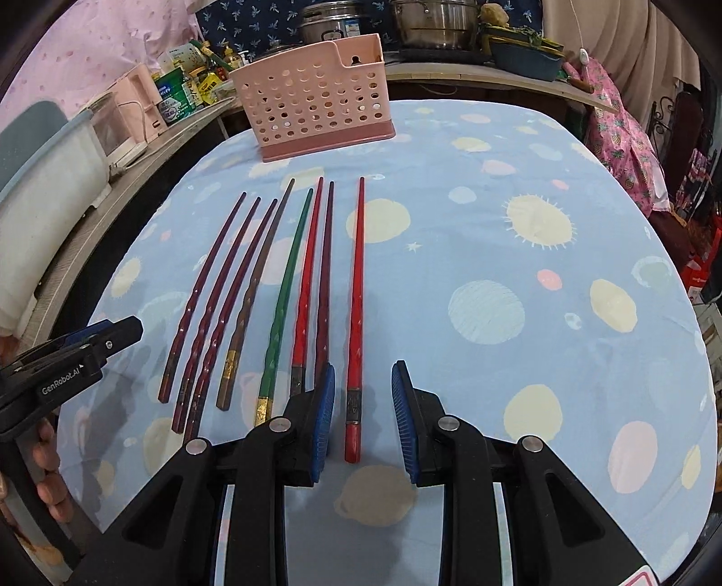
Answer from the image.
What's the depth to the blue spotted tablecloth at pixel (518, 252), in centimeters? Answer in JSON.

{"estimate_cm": 17.9}

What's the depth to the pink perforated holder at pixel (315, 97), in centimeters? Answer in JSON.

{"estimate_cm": 26.2}

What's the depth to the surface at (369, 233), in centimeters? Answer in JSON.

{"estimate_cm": 21.2}

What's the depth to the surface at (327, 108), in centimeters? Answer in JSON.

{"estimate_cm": 27.6}

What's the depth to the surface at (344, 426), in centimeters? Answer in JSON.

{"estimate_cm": 13.7}

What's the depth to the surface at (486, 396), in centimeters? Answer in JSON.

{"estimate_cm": 13.1}

